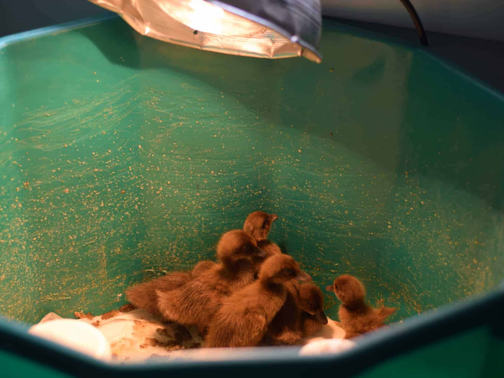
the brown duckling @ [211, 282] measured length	150 millimetres
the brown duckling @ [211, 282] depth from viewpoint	1076 millimetres
